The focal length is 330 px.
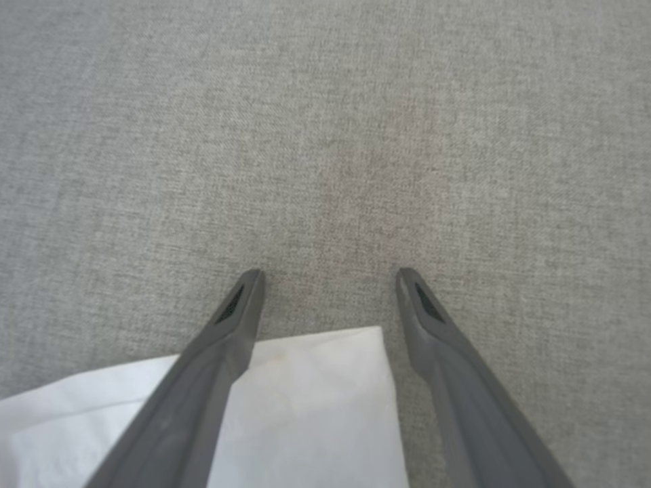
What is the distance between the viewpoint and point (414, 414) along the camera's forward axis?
89 mm

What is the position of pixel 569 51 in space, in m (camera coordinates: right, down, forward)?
(0.081, -0.065, 0.105)

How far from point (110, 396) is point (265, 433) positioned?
45mm

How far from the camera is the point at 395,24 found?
11.2 centimetres

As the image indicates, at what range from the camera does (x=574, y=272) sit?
0.301 feet

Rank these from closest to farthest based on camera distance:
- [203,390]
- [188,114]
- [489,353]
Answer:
[203,390], [489,353], [188,114]

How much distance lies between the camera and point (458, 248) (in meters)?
0.095

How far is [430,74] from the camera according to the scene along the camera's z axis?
0.106 m

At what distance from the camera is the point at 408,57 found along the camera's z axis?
0.108m

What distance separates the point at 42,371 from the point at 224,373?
67 mm

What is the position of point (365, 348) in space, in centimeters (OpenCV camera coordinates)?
(1.1, 2.9, 9.2)

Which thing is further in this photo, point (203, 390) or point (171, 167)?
point (171, 167)

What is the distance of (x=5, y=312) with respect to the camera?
104 millimetres

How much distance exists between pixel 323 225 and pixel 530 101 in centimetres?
7.7

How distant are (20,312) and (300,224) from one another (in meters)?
0.091

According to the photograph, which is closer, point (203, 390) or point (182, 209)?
point (203, 390)

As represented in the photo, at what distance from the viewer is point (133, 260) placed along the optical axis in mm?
102

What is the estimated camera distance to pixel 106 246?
4.08 inches

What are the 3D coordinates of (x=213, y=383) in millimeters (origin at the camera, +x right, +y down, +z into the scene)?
(-24, 30, 72)

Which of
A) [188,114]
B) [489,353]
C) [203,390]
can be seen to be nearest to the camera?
[203,390]

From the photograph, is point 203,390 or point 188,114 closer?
point 203,390

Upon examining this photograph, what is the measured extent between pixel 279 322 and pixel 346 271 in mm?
24

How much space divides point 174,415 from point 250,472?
4.2cm
